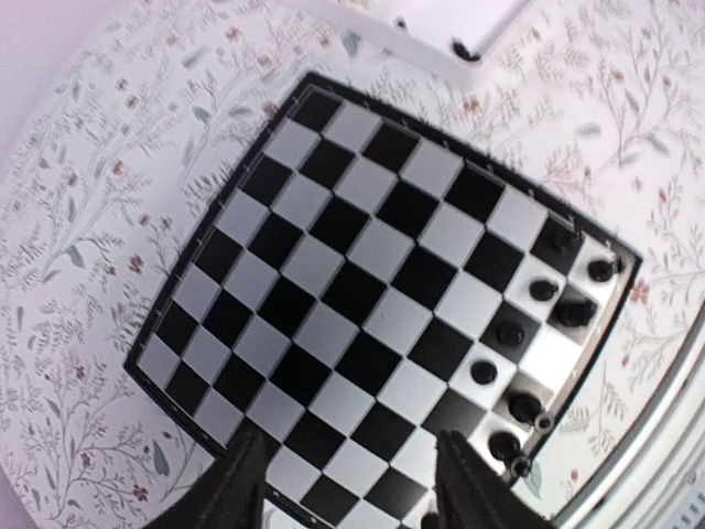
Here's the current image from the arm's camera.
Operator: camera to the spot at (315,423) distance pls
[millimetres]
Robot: 224 mm.
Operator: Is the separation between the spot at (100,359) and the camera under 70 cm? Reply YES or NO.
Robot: YES.
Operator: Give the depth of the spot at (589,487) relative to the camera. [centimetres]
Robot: 19.5 cm.
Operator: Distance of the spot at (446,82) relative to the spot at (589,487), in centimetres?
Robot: 32.1 cm.
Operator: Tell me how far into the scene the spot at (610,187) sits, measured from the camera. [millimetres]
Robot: 226 mm.
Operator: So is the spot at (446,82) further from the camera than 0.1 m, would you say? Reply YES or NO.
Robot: YES.
